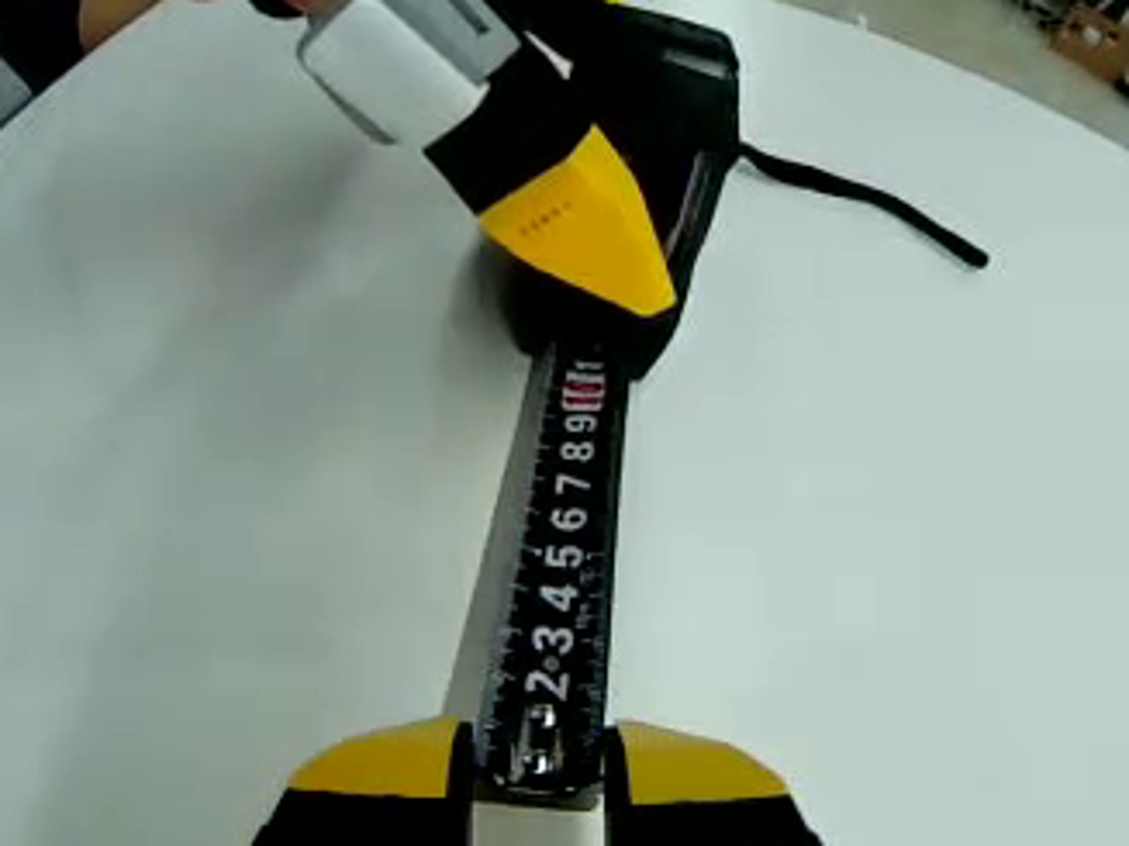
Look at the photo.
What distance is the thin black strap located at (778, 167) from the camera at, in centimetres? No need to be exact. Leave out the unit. 28
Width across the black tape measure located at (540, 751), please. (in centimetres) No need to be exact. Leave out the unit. 2
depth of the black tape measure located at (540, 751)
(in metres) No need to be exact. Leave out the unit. 0.12
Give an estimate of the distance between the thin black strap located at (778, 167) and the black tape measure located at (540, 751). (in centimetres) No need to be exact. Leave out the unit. 24
